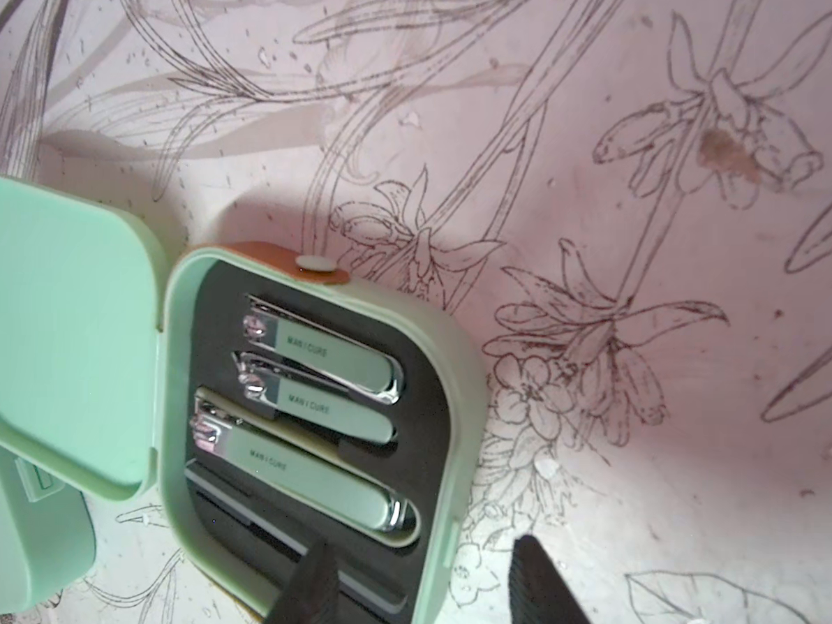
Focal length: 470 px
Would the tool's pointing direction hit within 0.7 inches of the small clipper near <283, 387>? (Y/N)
N
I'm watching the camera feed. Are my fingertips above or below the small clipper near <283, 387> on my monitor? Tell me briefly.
The fingertips appear below the small clipper near <283, 387> in the image.
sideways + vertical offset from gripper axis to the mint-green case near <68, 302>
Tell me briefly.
5.3 inches left and 0.3 inches up in the gripper's frame.
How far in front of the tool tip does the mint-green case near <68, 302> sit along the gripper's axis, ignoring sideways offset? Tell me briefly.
That'd be 3.6 inches.
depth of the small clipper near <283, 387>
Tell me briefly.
Estimated at 5.4 inches.
